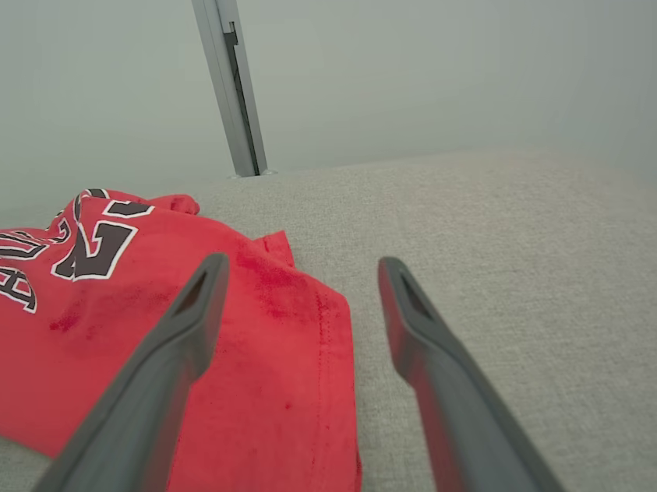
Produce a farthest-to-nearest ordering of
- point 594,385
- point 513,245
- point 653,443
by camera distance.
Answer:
point 513,245, point 594,385, point 653,443

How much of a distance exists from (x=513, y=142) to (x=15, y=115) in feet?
2.982

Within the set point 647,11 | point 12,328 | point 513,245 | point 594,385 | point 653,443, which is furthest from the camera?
point 647,11

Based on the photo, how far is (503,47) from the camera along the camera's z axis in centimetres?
62.4

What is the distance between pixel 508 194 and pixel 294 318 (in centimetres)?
23.7

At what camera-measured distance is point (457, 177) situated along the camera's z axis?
37.9 cm

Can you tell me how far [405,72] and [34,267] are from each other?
600mm

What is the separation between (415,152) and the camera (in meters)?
0.722

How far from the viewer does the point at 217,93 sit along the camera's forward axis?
0.652 m

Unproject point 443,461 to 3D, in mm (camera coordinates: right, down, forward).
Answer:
(20, 37, 66)

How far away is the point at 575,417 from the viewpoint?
0.176m

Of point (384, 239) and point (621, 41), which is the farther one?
point (621, 41)

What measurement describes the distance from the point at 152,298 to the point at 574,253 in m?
0.275

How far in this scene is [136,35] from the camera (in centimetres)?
59.5

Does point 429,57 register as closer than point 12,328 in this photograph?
No

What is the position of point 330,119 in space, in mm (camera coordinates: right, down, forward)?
(2, -229, 687)

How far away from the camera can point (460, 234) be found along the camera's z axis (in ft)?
0.960

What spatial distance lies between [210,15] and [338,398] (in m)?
0.629

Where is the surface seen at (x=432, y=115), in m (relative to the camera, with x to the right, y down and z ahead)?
(0.185, -0.232, 0.685)

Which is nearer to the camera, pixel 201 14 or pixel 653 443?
pixel 653 443

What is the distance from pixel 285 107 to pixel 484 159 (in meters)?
0.387

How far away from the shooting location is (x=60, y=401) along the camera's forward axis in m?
0.189

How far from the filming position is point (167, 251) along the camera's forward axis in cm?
22.9
